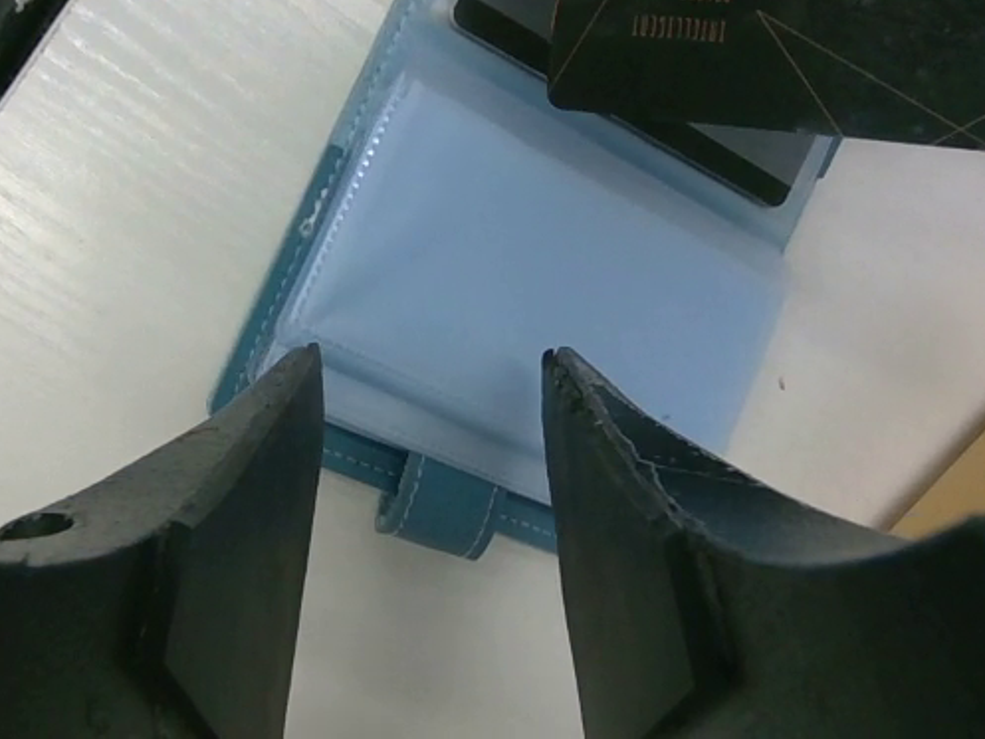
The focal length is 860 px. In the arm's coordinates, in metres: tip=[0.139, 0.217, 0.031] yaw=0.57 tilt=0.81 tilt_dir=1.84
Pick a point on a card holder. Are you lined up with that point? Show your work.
Card holder: pixel (510, 232)
Spot straight below the gripper: (415, 351)
Offset right in the picture ≈ 0.019 m
Offset up in the picture ≈ 0.021 m
Picture right, in the arm's axes = (cos(yaw), sin(yaw)) = (cos(0.57), sin(0.57)) = (0.842, 0.540)
Picture up, in the arm's axes = (-sin(yaw), cos(yaw)) = (-0.540, 0.842)
Move = offset right · picture right + offset up · picture up = 0.019 · (0.842, 0.540) + 0.021 · (-0.540, 0.842) = (0.005, 0.028) m
Goal = tip + move = (0.139, 0.217) + (0.005, 0.028) = (0.144, 0.245) m
Length of the move = √(0.005² + 0.028²) = 0.028 m
Lined up (within 0.02 m)? 0.028 ≥ 0.02, so no
